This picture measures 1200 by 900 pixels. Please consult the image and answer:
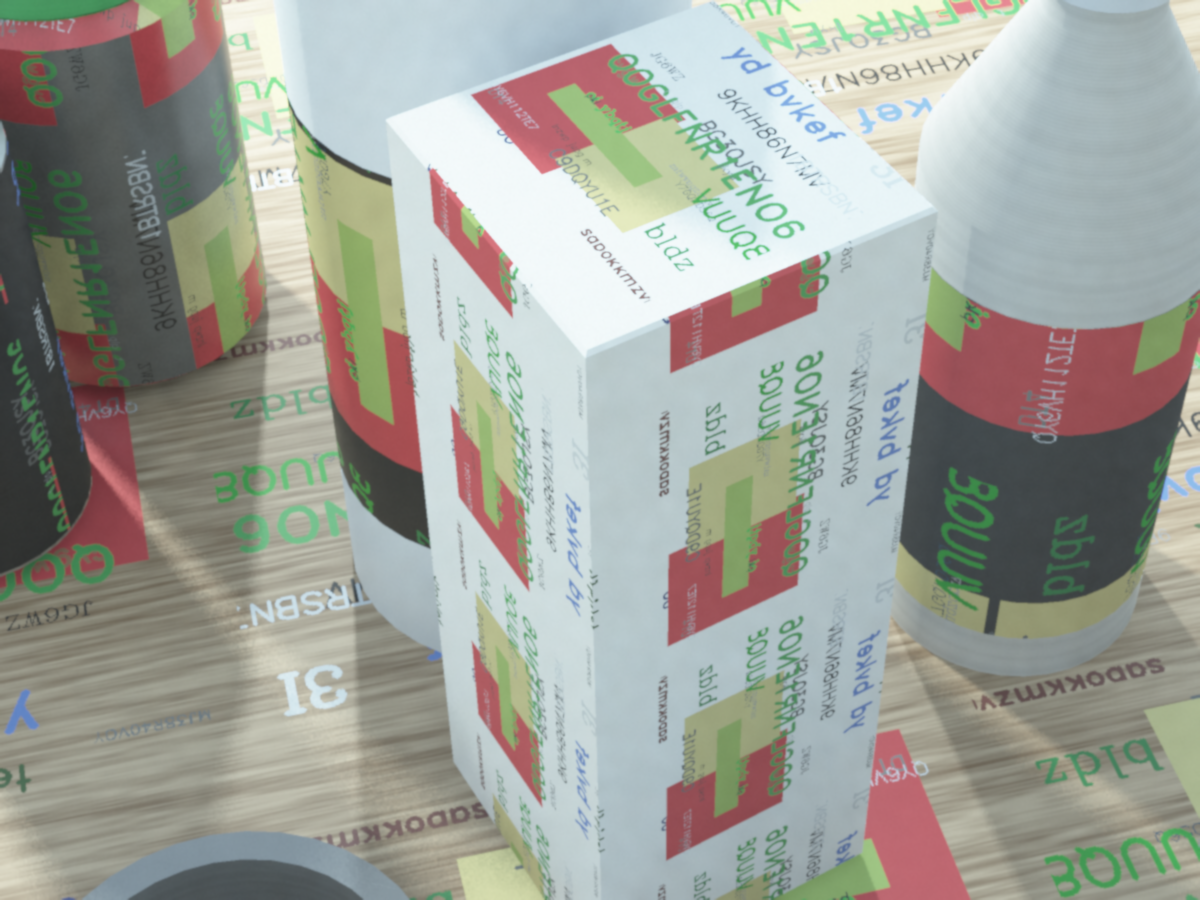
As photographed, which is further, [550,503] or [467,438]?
[467,438]

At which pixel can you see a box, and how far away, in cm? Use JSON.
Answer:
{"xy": [662, 454], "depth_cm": 39.7}

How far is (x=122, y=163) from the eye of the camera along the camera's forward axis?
585mm

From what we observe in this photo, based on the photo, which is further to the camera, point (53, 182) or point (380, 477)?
point (53, 182)

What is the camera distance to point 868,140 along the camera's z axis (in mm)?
719

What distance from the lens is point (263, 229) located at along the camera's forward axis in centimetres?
69.4

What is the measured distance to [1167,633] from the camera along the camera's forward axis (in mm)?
580

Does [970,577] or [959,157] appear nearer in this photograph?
[959,157]

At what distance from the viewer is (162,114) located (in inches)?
22.92

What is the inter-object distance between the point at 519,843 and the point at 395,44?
0.19m

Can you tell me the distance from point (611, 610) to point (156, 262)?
0.789 feet

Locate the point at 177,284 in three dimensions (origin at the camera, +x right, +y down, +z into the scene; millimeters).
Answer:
(-115, -45, 620)

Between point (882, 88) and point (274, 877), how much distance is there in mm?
349

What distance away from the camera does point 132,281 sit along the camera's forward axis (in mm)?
613

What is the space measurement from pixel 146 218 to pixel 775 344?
0.26 meters

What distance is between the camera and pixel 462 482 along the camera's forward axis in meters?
0.46

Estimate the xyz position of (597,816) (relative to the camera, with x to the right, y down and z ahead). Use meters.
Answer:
(-0.001, 0.074, 0.464)

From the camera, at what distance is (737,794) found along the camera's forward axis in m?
0.49
